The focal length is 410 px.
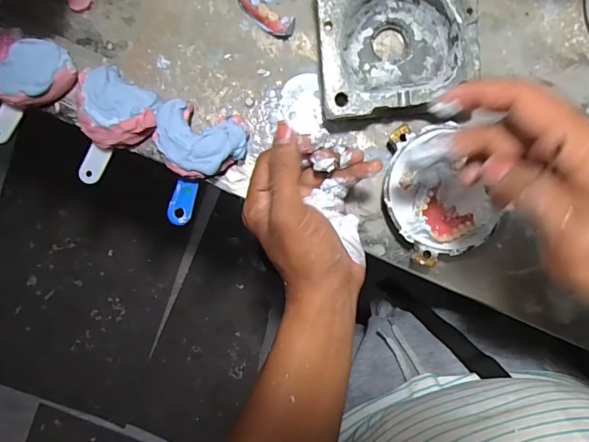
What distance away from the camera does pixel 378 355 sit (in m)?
0.42

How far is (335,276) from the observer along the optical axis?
0.956ft

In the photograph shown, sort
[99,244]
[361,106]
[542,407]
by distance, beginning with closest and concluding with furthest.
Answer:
[542,407] < [361,106] < [99,244]

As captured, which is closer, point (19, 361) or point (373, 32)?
point (373, 32)

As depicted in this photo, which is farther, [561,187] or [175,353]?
[175,353]

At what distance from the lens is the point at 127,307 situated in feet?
4.16

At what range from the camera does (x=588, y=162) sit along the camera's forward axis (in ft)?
0.62

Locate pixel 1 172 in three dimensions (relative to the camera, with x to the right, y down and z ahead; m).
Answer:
(-0.868, -0.145, 1.221)

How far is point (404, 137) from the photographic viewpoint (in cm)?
35.0

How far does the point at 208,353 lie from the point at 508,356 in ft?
3.40

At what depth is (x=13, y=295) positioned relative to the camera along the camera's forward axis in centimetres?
124.5

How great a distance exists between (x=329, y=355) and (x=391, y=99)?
207mm

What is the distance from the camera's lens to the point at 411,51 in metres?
0.36

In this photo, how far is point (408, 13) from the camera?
35.5 cm

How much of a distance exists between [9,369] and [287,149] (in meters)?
1.41

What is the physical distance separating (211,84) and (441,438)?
1.092ft

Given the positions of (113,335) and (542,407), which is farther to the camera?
(113,335)

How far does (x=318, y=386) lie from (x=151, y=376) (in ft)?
3.79

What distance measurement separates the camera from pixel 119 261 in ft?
4.14

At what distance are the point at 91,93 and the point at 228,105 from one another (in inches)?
4.47

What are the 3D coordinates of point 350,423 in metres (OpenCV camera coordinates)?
(0.048, 0.173, 0.353)

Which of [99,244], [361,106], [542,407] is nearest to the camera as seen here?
[542,407]

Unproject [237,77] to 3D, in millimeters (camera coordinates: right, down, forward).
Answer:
(-52, -130, 373)
